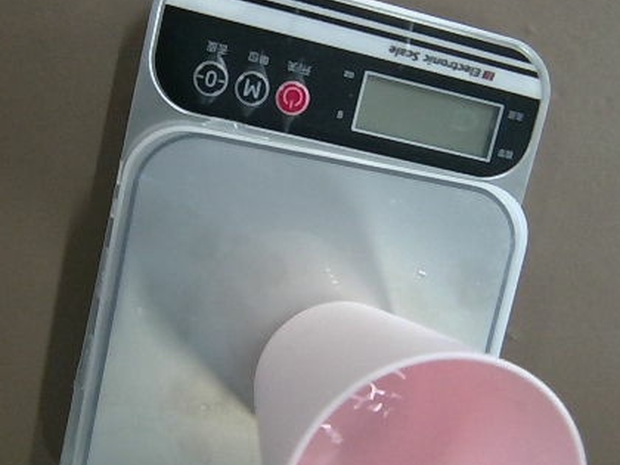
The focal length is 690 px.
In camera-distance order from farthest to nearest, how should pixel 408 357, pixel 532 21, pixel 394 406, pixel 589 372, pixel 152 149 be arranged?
1. pixel 589 372
2. pixel 532 21
3. pixel 394 406
4. pixel 152 149
5. pixel 408 357

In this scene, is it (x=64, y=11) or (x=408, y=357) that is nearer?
(x=408, y=357)

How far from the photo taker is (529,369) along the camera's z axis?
1.007 feet

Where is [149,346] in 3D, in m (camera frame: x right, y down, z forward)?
(-0.054, 0.038, 0.229)

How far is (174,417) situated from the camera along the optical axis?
23.6 cm

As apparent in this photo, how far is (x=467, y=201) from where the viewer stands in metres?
0.25

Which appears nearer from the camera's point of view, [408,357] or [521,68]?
[408,357]

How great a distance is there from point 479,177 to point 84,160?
145 mm

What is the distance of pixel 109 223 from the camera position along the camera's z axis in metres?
0.22

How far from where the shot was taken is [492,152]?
0.26m

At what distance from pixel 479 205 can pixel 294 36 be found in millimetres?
88

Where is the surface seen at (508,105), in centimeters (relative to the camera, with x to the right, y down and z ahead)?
(7.3, -4.7, 26.0)

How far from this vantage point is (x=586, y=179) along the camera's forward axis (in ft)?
0.97

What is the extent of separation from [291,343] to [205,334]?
0.04 meters

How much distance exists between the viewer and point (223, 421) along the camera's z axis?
9.45 inches

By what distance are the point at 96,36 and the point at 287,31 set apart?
0.223 feet

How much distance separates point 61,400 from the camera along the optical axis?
0.26 metres

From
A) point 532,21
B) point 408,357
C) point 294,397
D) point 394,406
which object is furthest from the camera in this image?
point 532,21

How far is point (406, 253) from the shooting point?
245 millimetres

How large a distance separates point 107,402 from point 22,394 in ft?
0.15

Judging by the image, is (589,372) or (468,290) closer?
(468,290)

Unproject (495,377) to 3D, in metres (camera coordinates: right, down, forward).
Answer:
(0.045, 0.036, 0.175)

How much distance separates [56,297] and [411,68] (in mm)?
155
